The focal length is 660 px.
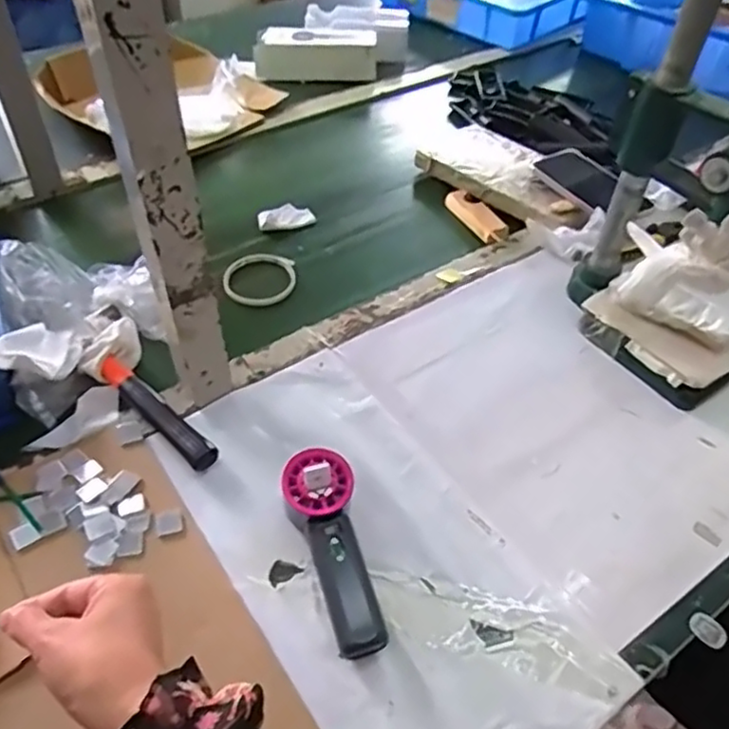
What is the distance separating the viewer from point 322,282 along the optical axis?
0.775m

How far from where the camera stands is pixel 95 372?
2.127ft

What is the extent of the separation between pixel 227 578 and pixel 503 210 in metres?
0.574

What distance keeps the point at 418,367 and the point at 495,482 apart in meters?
0.150

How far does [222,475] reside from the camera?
1.915ft

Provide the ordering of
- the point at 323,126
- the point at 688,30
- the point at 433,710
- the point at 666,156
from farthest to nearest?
the point at 323,126 > the point at 666,156 > the point at 688,30 > the point at 433,710

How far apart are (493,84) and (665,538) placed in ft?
2.672

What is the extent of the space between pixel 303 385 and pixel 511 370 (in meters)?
0.216

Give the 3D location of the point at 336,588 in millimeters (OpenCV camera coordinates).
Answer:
(-21, 167, 492)

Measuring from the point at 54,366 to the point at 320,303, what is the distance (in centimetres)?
28.3

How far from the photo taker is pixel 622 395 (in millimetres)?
666

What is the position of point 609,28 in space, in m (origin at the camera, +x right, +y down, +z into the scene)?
(0.452, -0.619, 1.215)

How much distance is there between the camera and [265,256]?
0.799 meters

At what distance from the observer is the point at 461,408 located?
2.151 ft

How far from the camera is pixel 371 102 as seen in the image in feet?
3.673

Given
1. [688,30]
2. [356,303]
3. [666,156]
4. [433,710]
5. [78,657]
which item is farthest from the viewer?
[356,303]

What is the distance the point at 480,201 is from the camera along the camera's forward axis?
872mm

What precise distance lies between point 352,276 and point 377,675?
445 millimetres

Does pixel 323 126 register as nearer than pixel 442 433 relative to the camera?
No

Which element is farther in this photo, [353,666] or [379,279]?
[379,279]

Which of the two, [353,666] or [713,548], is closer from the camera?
[353,666]

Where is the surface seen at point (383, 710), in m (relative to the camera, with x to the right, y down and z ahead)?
(0.014, 0.245, 0.467)

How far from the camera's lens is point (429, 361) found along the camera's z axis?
2.277 feet
